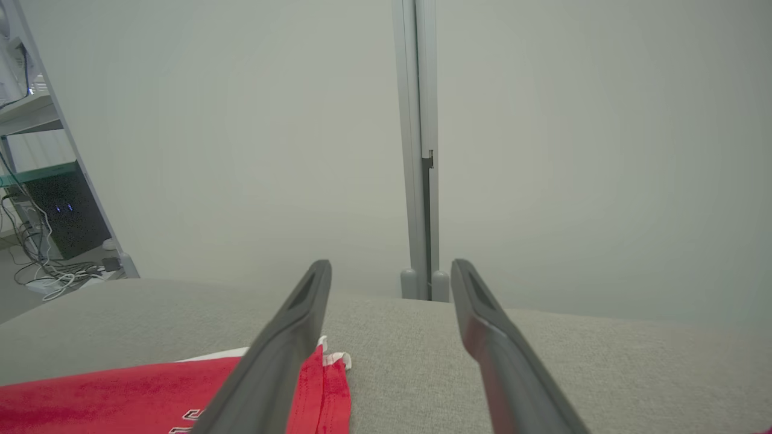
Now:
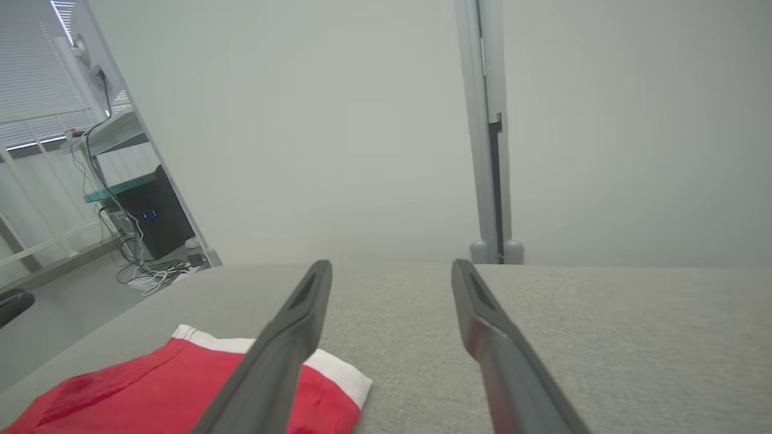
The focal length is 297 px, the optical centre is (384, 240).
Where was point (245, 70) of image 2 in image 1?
[179, 71]
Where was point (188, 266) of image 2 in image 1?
[101, 270]
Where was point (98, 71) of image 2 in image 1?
[18, 44]
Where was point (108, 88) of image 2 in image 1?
[29, 64]
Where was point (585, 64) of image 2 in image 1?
[508, 116]
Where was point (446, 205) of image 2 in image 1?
[378, 232]
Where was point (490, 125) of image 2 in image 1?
[422, 160]
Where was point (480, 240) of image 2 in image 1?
[410, 269]
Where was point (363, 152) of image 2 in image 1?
[299, 171]
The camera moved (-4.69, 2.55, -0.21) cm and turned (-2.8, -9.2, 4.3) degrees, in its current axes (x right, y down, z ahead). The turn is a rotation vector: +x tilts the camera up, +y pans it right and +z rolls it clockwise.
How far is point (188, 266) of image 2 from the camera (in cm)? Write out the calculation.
Same point in image 1: (101, 270)
Lens distortion: too large to triangulate
Depth by eye ≈ 160.7 cm
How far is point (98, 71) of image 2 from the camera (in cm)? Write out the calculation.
Same point in image 1: (18, 44)
Lens distortion: too large to triangulate
Depth by eye ≈ 121.8 cm
